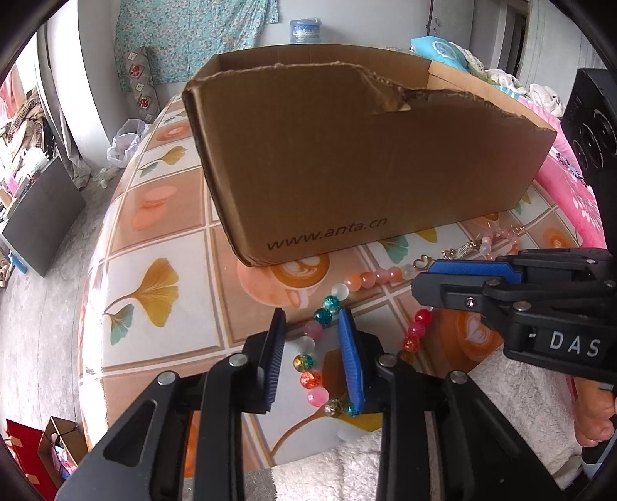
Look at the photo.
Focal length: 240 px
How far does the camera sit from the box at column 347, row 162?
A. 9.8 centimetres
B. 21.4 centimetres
A
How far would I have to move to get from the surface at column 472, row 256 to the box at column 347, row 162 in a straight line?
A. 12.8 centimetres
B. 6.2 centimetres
A
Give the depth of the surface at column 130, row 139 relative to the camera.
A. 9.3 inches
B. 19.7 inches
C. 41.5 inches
C
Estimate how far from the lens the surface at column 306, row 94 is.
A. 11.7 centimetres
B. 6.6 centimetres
B
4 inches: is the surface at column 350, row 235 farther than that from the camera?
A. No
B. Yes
B
